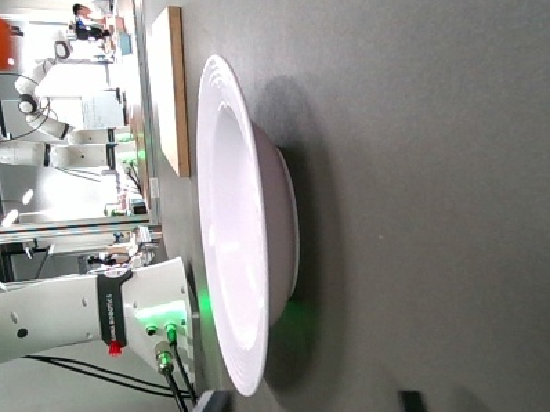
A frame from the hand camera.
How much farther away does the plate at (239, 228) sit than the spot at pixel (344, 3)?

0.182 m.

